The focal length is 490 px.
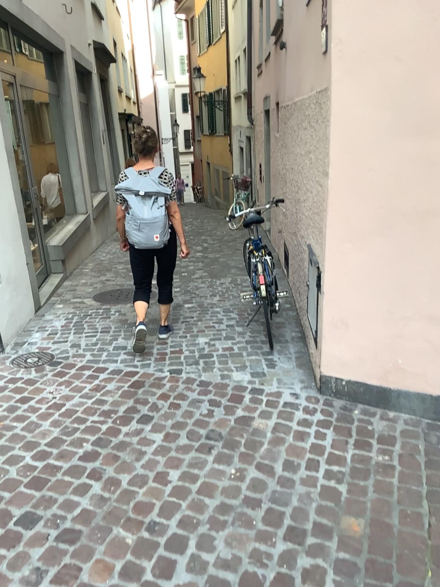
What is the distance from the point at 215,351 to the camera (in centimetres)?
341

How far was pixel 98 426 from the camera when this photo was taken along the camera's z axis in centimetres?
255

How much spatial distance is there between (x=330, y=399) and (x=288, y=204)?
1.97 meters

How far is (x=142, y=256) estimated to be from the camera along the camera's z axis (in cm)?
354

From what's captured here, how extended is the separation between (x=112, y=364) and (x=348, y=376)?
151 cm

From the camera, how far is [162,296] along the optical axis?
3.75 metres

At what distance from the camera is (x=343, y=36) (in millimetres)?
2260

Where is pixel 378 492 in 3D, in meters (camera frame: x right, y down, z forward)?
(0.69, 0.89, 2.09)

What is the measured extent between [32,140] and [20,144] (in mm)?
434

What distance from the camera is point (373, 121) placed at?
2.31m

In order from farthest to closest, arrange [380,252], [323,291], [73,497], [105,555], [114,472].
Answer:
[323,291] → [380,252] → [114,472] → [73,497] → [105,555]

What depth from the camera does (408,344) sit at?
257 centimetres

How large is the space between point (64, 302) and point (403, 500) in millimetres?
3398

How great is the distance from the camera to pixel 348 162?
7.96 ft

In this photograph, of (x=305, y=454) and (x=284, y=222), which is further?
(x=284, y=222)

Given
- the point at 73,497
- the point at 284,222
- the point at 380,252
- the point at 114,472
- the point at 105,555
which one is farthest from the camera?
the point at 284,222

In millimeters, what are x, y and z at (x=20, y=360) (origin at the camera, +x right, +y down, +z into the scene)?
(-1356, 498, 3322)

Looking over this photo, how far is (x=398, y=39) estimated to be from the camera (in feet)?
7.06

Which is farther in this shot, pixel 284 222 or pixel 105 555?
pixel 284 222

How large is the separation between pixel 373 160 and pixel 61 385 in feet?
7.16

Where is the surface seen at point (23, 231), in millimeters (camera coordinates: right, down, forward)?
(-1720, -486, 4262)

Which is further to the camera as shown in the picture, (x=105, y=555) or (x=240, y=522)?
(x=240, y=522)

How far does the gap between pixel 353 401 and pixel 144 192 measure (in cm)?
185
